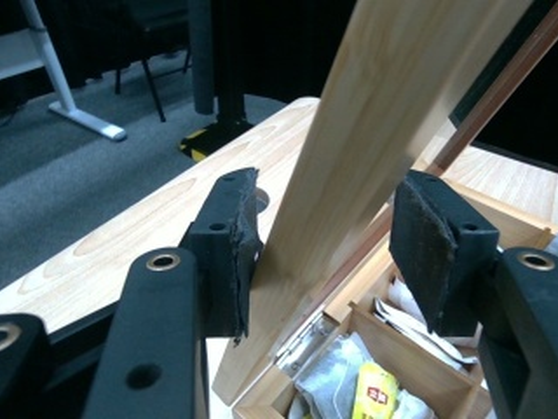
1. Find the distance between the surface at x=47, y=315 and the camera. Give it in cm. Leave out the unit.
29.0
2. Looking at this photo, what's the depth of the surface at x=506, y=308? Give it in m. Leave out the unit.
0.069
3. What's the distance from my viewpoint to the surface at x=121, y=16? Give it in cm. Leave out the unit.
170.4
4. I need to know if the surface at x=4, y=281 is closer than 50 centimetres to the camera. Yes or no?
no
